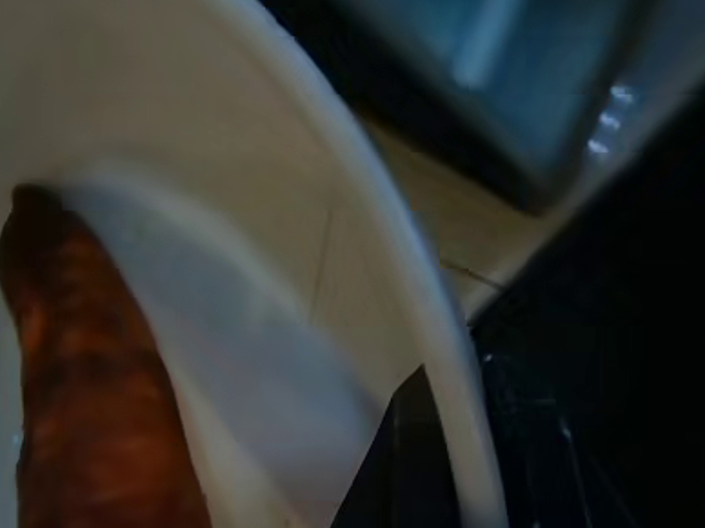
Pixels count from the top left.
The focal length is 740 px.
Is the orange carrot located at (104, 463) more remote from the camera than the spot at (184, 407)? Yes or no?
No
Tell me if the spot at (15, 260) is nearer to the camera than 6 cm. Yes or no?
No
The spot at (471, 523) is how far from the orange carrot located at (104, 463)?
7.1 cm
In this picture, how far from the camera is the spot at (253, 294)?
13.1 cm
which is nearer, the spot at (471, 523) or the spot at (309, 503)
The spot at (471, 523)
